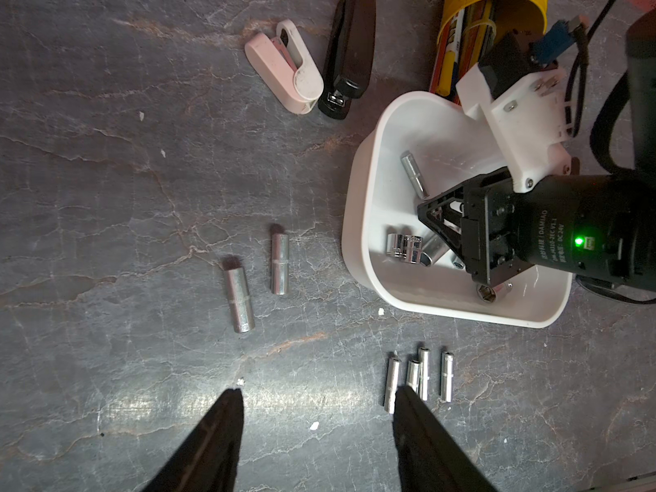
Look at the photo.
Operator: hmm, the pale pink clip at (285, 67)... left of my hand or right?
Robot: left
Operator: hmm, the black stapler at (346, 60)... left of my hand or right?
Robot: right
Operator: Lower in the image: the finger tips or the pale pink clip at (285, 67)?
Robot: the finger tips
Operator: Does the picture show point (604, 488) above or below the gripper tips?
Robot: below
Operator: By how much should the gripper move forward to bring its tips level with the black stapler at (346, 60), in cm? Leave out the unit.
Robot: 19.9
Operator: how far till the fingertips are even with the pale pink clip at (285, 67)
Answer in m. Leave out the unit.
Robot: 0.201
